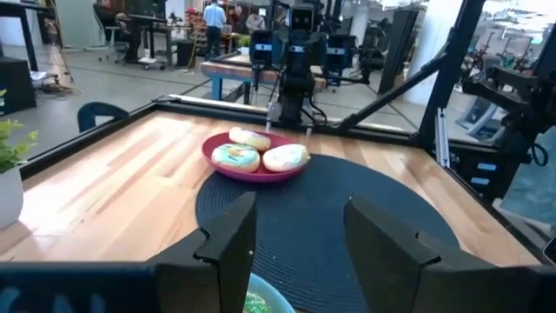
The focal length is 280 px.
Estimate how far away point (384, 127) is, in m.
0.868
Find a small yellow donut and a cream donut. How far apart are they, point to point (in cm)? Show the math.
Small yellow donut: at (288, 156), depth ≈ 49.9 cm
Cream donut: at (236, 156), depth ≈ 49.4 cm
Offset across the image ≈ 9.1 cm
Depth offset = 49.9 - 49.4 = 0.5 cm
Straight-line distance = √(offset across the image² + depth offset²) = √(9.1² + 0.5²) = 9.1 cm
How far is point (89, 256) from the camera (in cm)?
30.2
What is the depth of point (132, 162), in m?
0.508
